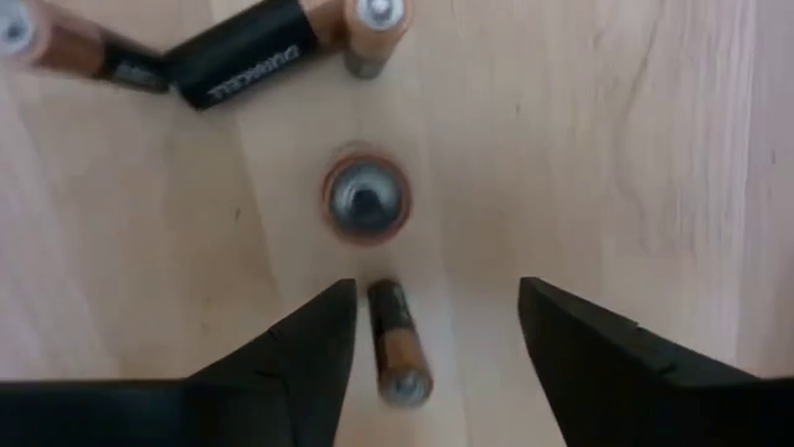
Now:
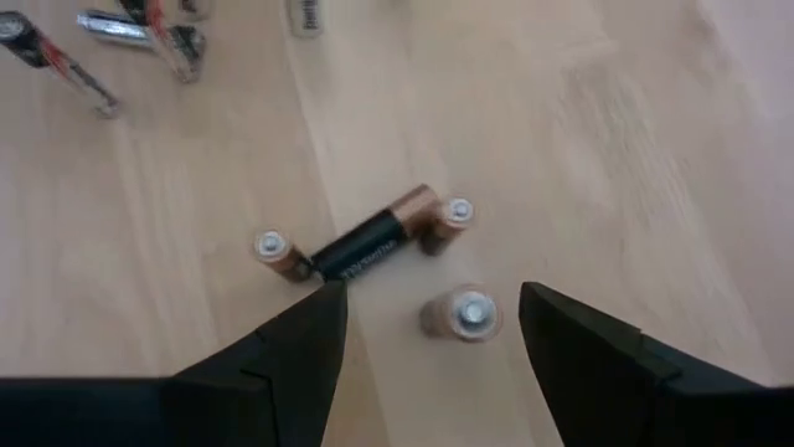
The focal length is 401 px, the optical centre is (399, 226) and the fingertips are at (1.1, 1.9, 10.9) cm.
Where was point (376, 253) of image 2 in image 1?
[265, 66]
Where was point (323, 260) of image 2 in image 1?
[180, 66]
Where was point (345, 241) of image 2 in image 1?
[213, 39]
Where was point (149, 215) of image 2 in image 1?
out of view
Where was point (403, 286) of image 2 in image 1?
[312, 120]
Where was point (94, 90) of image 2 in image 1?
out of view
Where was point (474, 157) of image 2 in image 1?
out of view
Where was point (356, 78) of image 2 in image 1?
out of view
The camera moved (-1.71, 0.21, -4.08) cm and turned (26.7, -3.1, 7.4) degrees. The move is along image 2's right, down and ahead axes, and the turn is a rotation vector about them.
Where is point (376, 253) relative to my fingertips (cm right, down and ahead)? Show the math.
Match in image 1: (265, 66)
Lens distortion: small
Corrected for the turn = (265, 66) rotated by (-26.7, 3.1, -7.4) degrees = (290, 277)
Shift in x = 290 - 376 = -86 px
Pixels from centre = 290 - 399 = -109 px
Depth = (focal length * move right - pixels from centre * move ahead) / shift = (401 * (-1.71) - (-109) * (-4.08)) / (-86) = (-685.71 - 444.72) / (-86) = -1130.43 / (-86) = 13.1 cm
Right of the camera = (x - centre x) * depth / focal length = (376 - 399) * 13.1 / 401 = -0.8 cm
Down from the camera = (y - centre y) * depth / focal length = (253 - 226) * 13.1 / 401 = 0.9 cm
From the fingertips = (right, down, depth) - fingertips = (-0.8, 0.9, 13.1) - (1.1, 1.9, 10.9) = (-1.9, -1.0, 2.2) cm
Between the fingers? no
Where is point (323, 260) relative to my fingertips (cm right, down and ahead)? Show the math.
Match in image 1: (180, 66)
Lens distortion: small
Corrected for the turn = (180, 66) rotated by (-26.7, 3.1, -7.4) degrees = (213, 287)
Shift in x = 213 - 323 = -110 px
Pixels from centre = 213 - 399 = -186 px
Depth = (focal length * move right - pixels from centre * move ahead) / shift = (401 * (-1.71) - (-186) * (-4.08)) / (-110) = (-685.71 - 758.88) / (-110) = -1444.59 / (-110) = 13.1 cm
Right of the camera = (x - centre x) * depth / focal length = (323 - 399) * 13.1 / 401 = -2.5 cm
Down from the camera = (y - centre y) * depth / focal length = (260 - 226) * 13.1 / 401 = 1.1 cm
From the fingertips = (right, down, depth) - fingertips = (-2.5, 1.1, 13.1) - (1.1, 1.9, 10.9) = (-3.6, -0.8, 2.2) cm
Between the fingers? no
